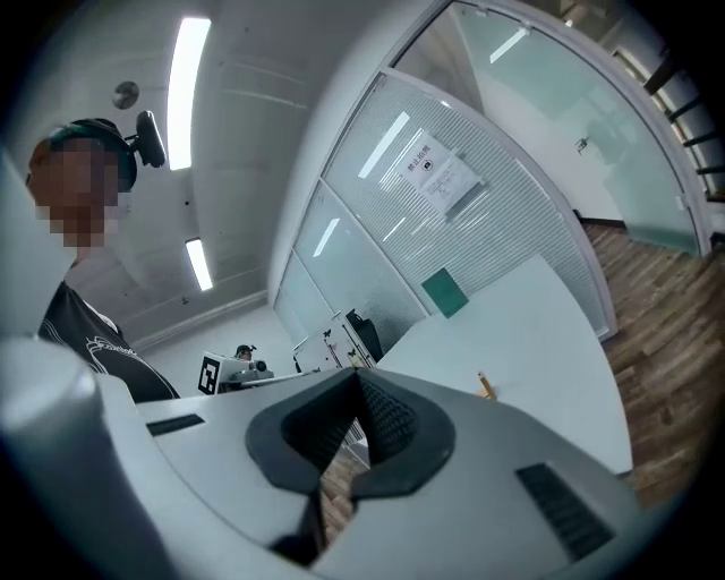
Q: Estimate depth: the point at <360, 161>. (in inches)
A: approximately 47.0 in
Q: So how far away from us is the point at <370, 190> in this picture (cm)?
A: approximately 124.3 cm
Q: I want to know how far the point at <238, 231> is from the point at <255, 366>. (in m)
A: approximately 3.423 m
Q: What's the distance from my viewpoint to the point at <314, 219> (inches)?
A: approximately 70.8 in
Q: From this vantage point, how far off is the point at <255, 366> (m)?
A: approximately 0.233 m
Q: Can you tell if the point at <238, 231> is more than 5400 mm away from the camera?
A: nope
